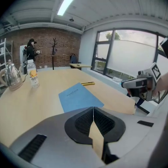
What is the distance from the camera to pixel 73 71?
77.4 centimetres

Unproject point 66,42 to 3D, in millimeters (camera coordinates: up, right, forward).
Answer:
(2325, -1049, 2272)

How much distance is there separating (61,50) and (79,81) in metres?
2.893

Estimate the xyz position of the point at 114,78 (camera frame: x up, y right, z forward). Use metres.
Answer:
(0.217, 1.200, 1.707)

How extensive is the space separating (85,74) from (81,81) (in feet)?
0.758

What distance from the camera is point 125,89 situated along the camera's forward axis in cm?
128.1

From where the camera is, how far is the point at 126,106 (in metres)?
0.229

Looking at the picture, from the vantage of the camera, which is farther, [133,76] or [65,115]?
[133,76]

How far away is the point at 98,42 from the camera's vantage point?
1.980 meters

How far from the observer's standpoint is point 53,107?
7.78 inches

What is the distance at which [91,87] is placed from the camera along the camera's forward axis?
15.64 inches

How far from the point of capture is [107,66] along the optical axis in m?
1.954

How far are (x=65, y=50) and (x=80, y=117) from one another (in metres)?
3.288

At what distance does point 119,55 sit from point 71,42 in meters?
2.669

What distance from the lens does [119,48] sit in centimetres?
132.8

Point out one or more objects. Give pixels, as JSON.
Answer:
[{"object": "notebook", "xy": [78, 96]}]

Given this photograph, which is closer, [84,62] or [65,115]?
[65,115]

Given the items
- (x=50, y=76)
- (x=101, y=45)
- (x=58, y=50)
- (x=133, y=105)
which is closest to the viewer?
(x=133, y=105)
